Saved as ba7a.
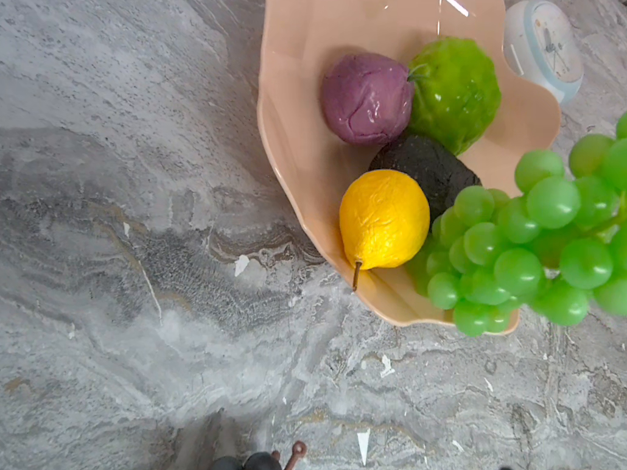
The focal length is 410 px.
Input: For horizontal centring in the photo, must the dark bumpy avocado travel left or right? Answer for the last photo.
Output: Left.
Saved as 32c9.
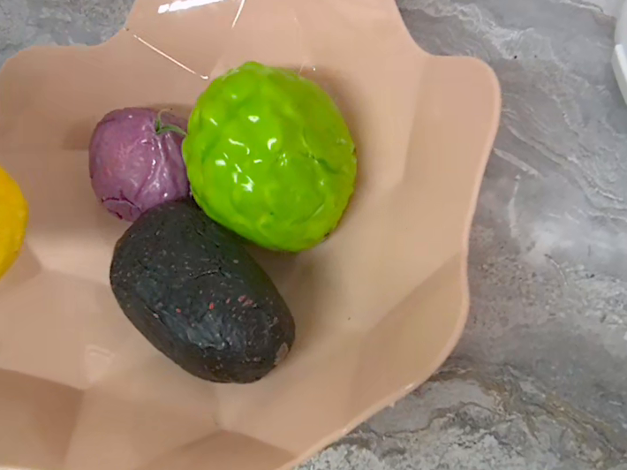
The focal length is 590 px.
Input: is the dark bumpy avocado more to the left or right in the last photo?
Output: Left.
